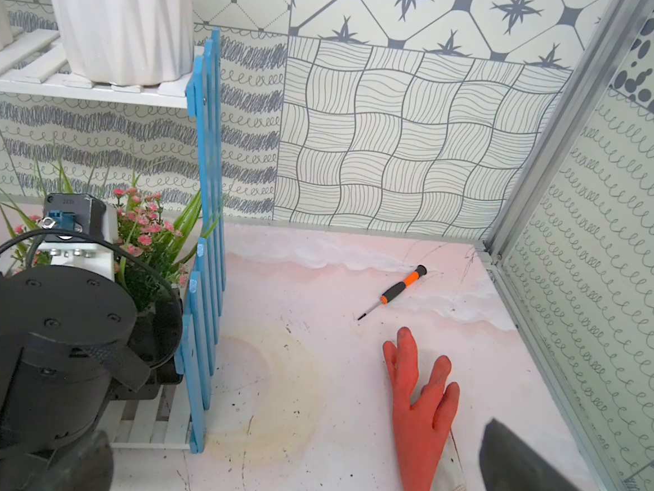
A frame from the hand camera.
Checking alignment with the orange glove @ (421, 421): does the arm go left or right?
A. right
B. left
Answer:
A.
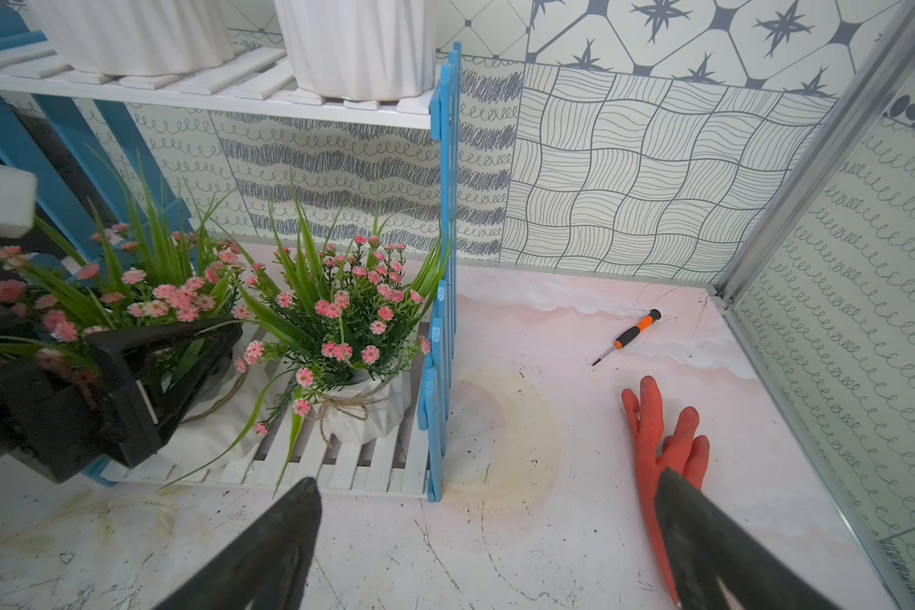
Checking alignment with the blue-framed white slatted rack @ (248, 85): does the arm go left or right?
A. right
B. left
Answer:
B.
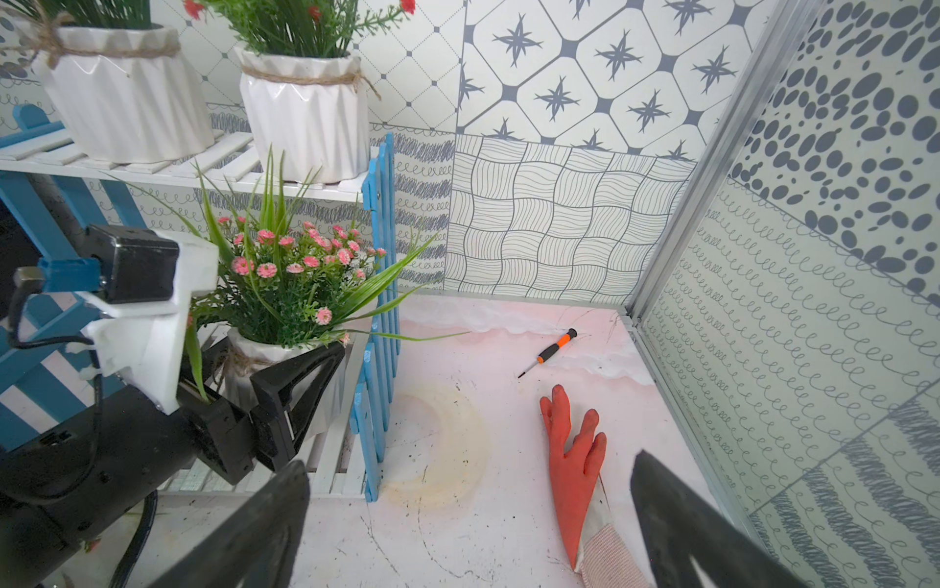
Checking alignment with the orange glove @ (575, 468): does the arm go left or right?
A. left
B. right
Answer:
B.
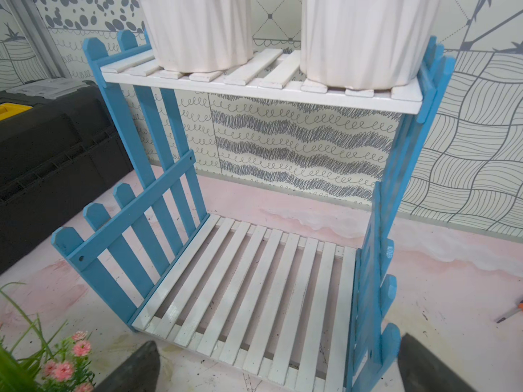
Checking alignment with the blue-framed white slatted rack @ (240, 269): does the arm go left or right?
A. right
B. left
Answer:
B.
